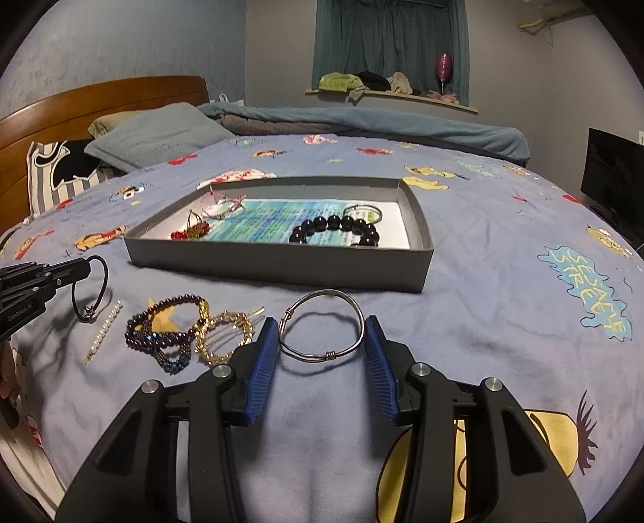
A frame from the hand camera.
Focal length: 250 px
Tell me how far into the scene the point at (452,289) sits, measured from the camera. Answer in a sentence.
Looking through the camera, the point at (452,289) is about 16 centimeters away.
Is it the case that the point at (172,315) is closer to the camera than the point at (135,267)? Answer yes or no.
Yes
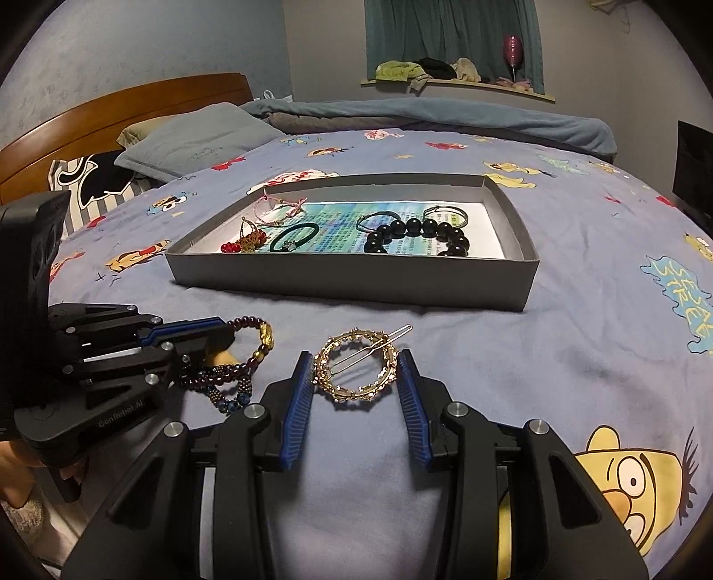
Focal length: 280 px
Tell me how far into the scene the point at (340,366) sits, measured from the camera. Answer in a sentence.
Looking through the camera, the point at (340,366) is about 13 centimeters away.
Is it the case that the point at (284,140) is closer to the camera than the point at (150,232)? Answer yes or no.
No
